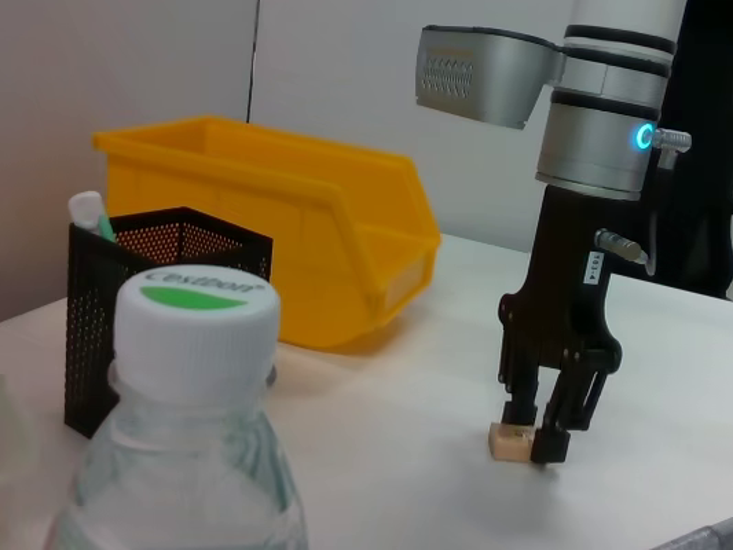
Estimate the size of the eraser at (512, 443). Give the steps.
Physical span: about 2.4 cm
Edge pixels: (489, 441), (532, 445)
Span in pixels = sqrt((532 - 489)^2 + (445 - 441)^2) = 43 px
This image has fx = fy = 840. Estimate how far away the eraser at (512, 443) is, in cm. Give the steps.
Depth = focal length * physical span / span in pixels = 840 * 2.4 / 43 = 46.9 cm
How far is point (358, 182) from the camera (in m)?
0.646
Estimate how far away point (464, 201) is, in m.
0.902
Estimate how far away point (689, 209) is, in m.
1.702
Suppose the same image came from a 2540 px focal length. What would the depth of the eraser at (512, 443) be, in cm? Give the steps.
Depth = focal length * physical span / span in pixels = 2540 * 2.4 / 43 = 141.8 cm
